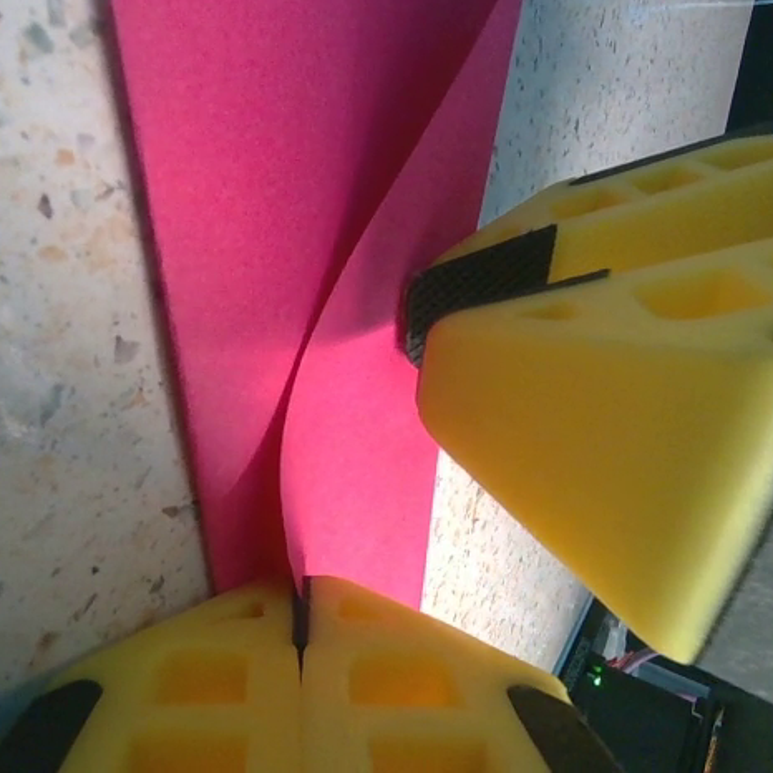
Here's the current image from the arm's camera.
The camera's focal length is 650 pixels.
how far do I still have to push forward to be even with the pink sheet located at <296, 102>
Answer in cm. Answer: 1.3
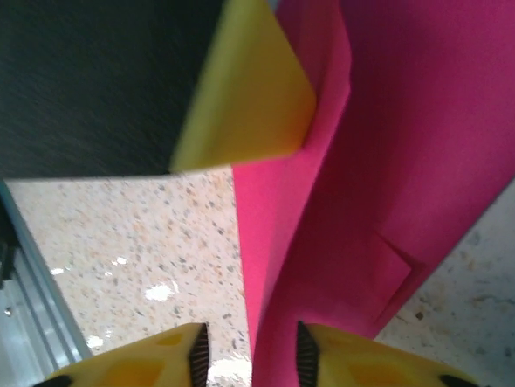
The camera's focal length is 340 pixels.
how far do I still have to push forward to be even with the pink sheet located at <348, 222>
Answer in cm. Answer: 2.5
